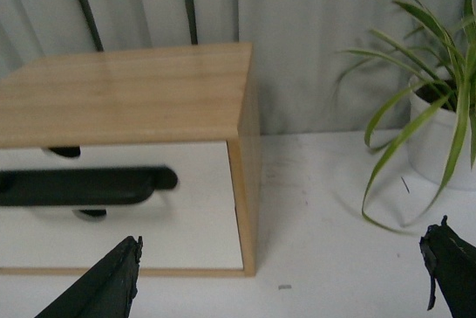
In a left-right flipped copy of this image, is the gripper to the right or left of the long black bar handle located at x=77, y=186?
Left
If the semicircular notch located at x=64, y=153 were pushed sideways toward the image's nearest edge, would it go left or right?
Left
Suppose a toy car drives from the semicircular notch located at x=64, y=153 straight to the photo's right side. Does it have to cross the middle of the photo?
Yes
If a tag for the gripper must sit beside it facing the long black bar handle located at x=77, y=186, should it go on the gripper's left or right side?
Left
